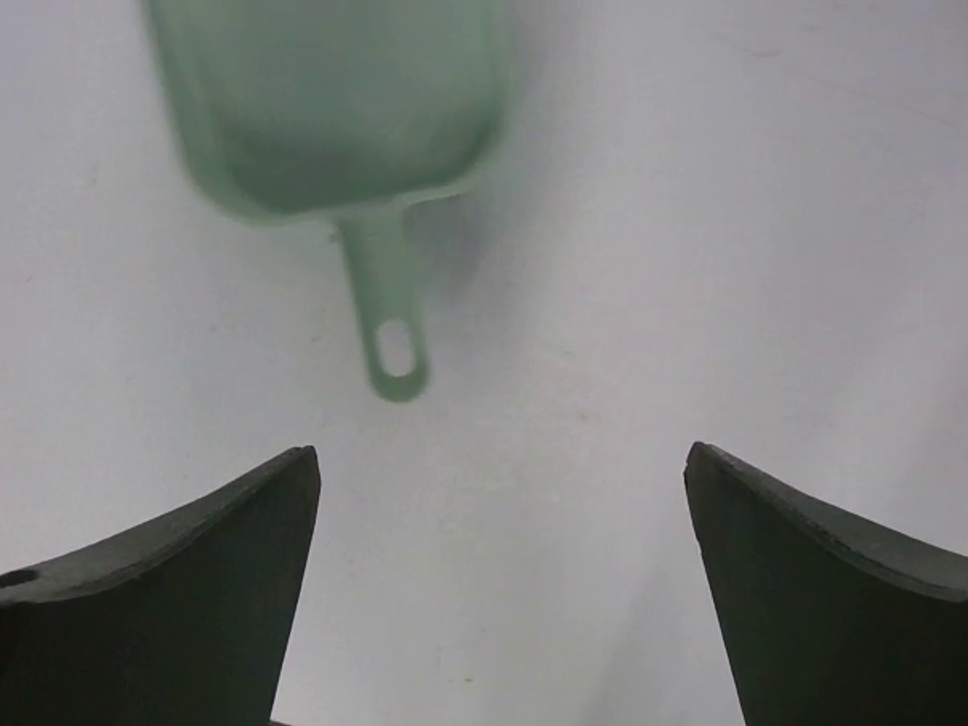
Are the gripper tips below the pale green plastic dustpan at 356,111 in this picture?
Yes.
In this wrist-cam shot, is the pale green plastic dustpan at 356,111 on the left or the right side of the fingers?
Left for the pale green plastic dustpan at 356,111.
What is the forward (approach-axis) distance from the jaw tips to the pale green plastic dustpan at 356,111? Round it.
About 18cm.
